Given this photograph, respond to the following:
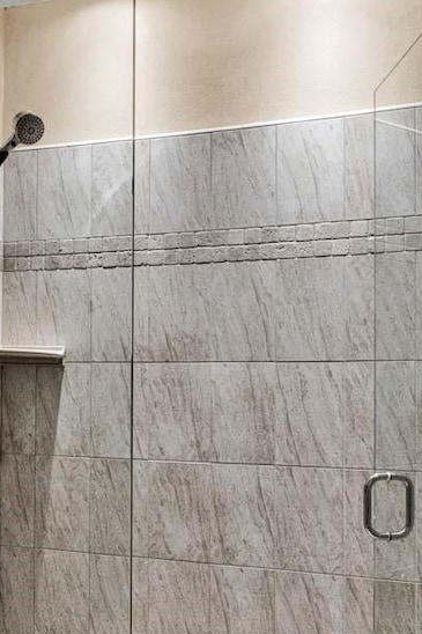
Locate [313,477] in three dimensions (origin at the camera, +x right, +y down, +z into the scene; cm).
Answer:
(32, 50, 190)

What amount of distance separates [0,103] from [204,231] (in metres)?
0.94

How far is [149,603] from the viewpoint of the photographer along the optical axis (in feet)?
6.39

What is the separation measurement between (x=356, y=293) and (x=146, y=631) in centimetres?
128

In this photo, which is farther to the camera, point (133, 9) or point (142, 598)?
point (142, 598)

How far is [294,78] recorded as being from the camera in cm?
204

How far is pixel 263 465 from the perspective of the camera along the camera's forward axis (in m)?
1.94

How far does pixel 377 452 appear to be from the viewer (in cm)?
165

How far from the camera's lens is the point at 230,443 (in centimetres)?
197

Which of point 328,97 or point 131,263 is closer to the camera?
point 131,263

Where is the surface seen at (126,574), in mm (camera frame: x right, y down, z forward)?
(-163, 498, 1154)

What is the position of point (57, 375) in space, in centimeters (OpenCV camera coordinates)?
(-30, 11, 117)

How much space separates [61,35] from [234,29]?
3.47 feet

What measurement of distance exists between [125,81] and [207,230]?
2.87 feet

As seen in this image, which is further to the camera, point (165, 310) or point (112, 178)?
point (165, 310)

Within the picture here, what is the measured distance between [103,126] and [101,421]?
1.85 ft

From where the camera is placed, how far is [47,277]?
3.81 feet

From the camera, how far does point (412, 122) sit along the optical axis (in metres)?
1.50

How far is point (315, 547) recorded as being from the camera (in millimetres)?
1881

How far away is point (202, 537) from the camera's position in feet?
6.38

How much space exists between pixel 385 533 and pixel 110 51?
1285 mm
